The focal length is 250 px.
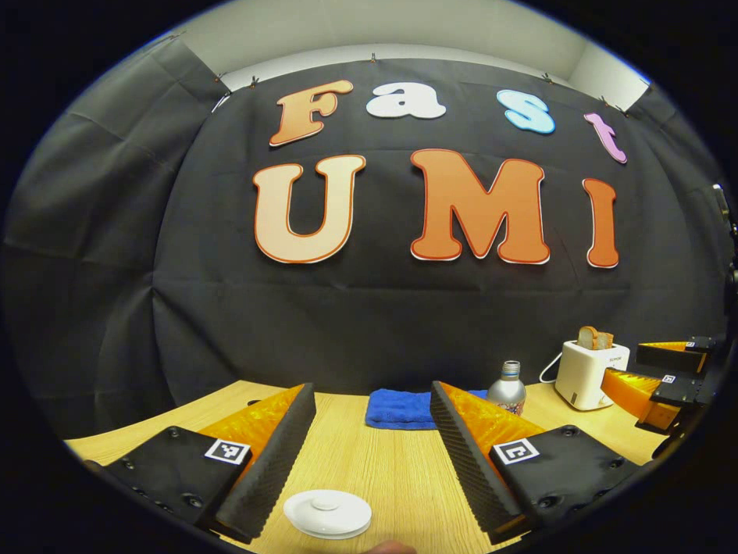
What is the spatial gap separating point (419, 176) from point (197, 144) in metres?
0.786

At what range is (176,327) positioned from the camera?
57.2 cm

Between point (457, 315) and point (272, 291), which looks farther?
point (272, 291)

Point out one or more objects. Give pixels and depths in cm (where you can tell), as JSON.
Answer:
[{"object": "toaster", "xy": [590, 371]}, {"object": "bottle", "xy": [507, 387], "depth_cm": 27.3}]

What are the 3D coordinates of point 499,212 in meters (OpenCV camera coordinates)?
(0.321, -0.184, 0.540)

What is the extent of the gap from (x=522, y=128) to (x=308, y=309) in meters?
0.892

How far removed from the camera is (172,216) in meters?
0.589

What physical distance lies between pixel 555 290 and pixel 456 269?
28.7cm

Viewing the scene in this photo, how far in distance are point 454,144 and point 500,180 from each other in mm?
166

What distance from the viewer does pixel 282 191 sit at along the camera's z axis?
2.090 feet

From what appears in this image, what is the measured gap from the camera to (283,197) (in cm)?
63.6

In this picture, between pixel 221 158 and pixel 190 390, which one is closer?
pixel 190 390

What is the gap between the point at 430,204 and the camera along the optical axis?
0.566 m

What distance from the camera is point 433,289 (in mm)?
574

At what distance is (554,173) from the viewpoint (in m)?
0.520

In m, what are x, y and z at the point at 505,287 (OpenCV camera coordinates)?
(0.333, 0.026, 0.545)

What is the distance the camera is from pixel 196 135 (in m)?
0.612
